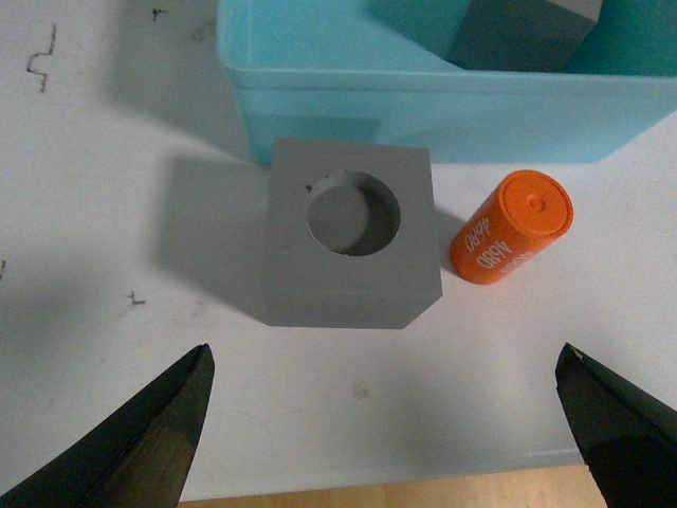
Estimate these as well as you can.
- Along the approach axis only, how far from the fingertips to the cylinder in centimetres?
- 13.3 cm.
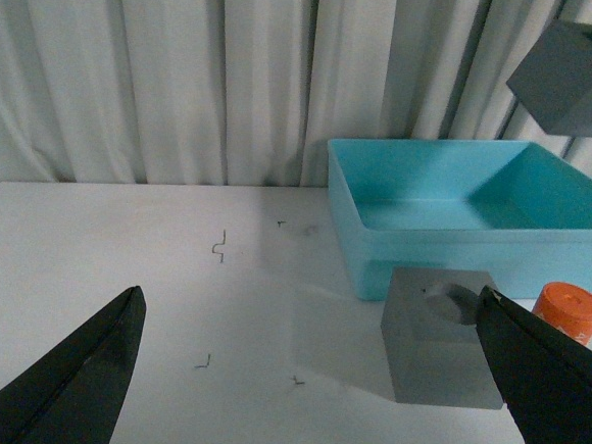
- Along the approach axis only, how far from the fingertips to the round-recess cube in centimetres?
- 13.8 cm.
